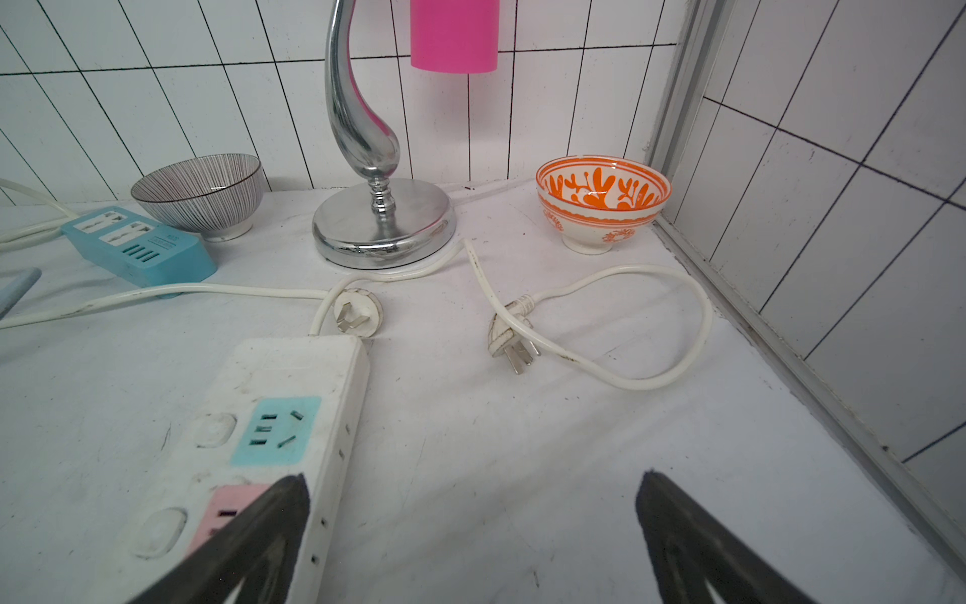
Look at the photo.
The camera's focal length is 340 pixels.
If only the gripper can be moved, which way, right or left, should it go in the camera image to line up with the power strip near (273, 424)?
left
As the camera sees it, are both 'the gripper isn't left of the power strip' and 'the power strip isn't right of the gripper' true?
yes
